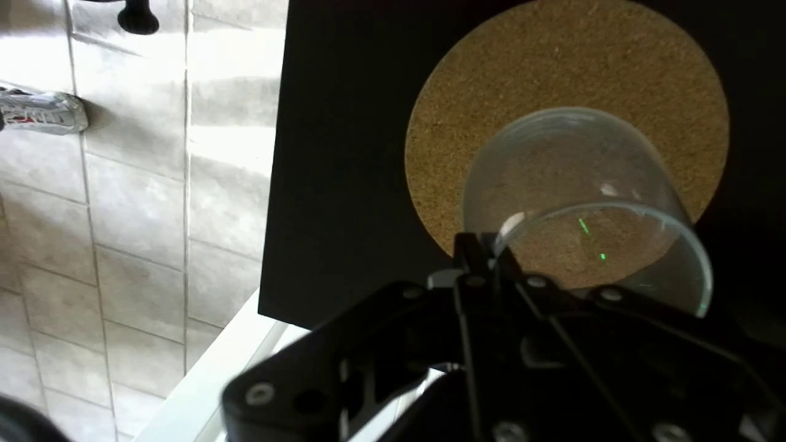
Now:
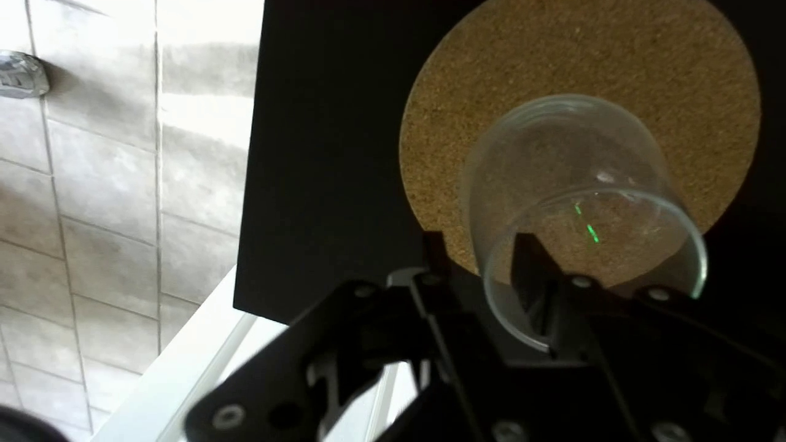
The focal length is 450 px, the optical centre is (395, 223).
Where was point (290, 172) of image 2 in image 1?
[308, 184]
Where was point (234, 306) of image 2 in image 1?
[260, 313]
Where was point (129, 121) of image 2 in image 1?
[160, 152]
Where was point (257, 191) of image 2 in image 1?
[279, 202]
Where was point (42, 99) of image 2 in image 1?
[81, 135]
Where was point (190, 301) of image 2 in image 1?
[214, 325]
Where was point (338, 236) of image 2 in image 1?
[352, 242]
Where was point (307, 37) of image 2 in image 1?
[322, 65]
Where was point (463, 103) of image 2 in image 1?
[460, 117]
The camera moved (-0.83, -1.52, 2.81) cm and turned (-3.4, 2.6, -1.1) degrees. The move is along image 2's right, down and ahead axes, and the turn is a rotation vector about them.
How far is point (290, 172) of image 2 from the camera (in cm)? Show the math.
Match in image 1: (308, 184)
Lens distortion: small
Corrected for the turn = (308, 184) rotated by (3.4, -2.6, 1.1) degrees = (287, 155)
Shift in y = 155 - 172 = -17 px
Pixels from centre = 155 - 223 = -68 px
Depth = (focal length · move down - pixels from centre · move ahead) / shift = (450 · (-1.52) - (-68) · 2.81) / (-17) = (-684 - (-191.08)) / (-17) = -492.92 / (-17) = 29.0 cm
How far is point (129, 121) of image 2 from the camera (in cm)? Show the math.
Match in image 1: (160, 152)
Lens distortion: small
Corrected for the turn = (160, 152) rotated by (3.4, -2.6, 1.1) degrees = (132, 117)
Shift in y = 117 - 121 = -4 px, too small to triangulate
Depth by eye ≈ 111.9 cm
